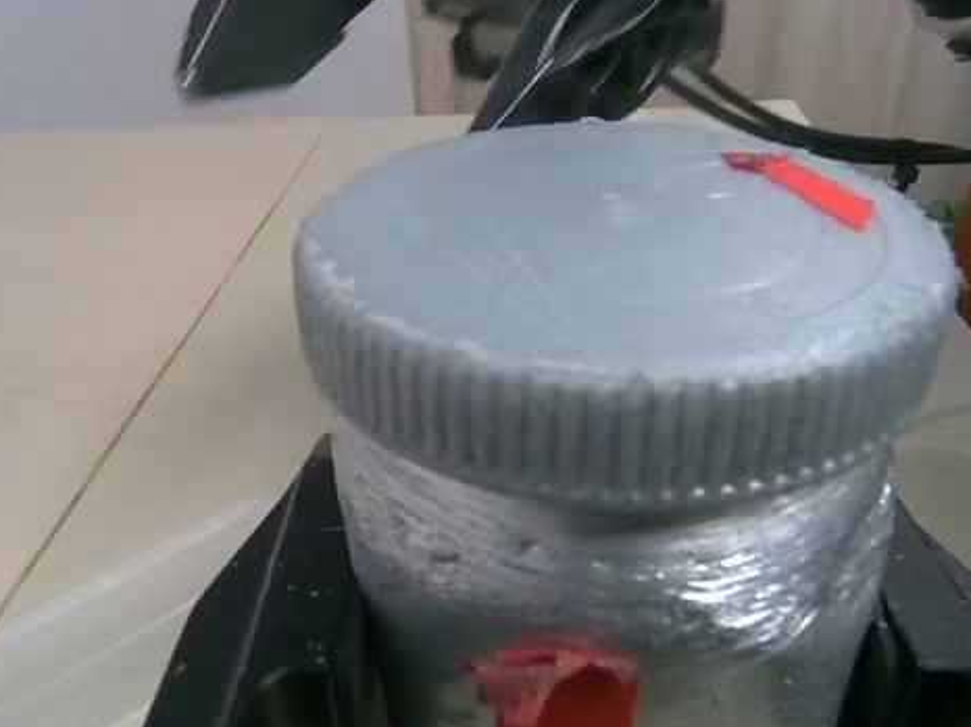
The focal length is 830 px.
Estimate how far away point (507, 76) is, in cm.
12.9
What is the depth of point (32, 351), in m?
0.401
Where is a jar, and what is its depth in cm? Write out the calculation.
Position in the image: (484, 273)
Edge pixels: (340, 494), (890, 494)
Span in the image = 890 - 340 = 550 px
Physical span: about 4.1 cm
Distance = focal length * physical span / span in the image = 830 * 4.1 / 550 = 6.2 cm
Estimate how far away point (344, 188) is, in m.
0.068
